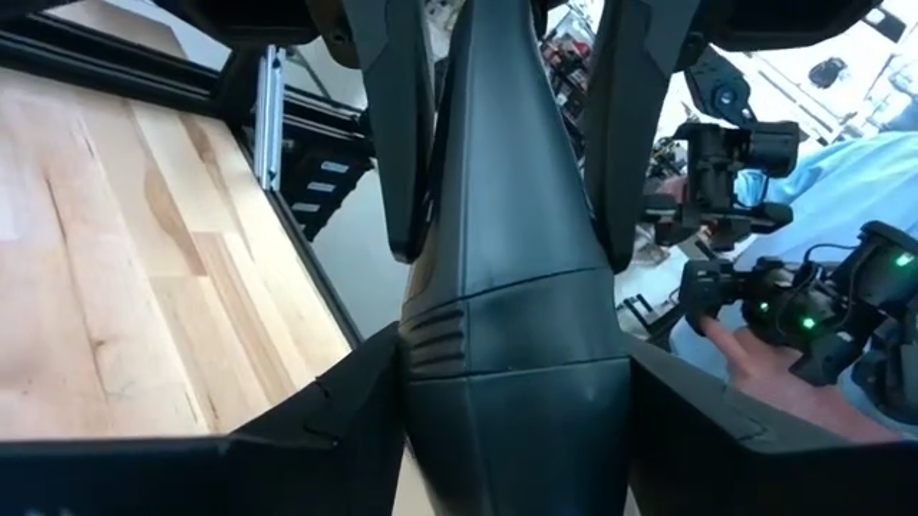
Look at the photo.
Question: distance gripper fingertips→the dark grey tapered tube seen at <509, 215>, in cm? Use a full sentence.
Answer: The distance separating the dark grey tapered tube seen at <509, 215> from the fingertips is 4 cm.

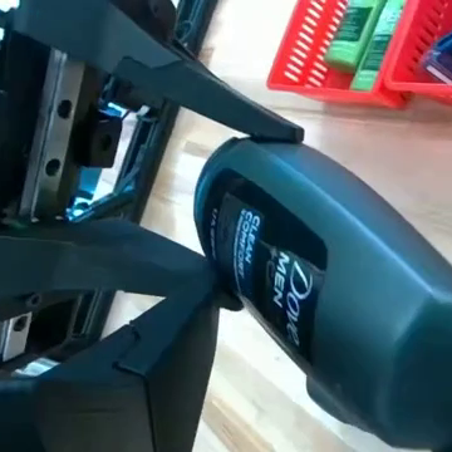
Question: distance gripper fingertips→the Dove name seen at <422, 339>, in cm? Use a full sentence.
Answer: The distance separating the Dove name seen at <422, 339> from the fingertips is 5 cm.

